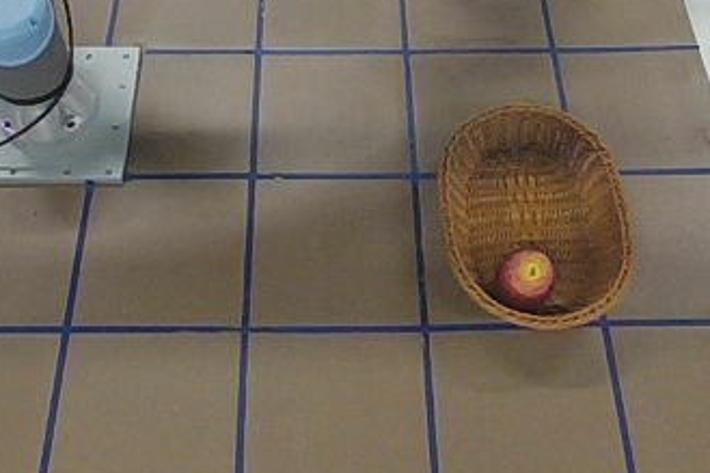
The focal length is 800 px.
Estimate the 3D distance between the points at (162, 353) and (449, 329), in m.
0.380
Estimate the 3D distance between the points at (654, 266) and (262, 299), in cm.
54.3
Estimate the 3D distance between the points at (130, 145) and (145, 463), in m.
0.470
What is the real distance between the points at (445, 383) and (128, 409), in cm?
40.5
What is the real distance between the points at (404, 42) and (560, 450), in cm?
67.8
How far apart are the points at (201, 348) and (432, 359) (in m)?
0.303
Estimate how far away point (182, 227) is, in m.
1.141
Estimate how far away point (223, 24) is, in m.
1.331
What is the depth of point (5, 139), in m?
1.183
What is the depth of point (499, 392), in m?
1.019
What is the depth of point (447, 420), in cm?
100.0
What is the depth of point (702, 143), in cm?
119.8
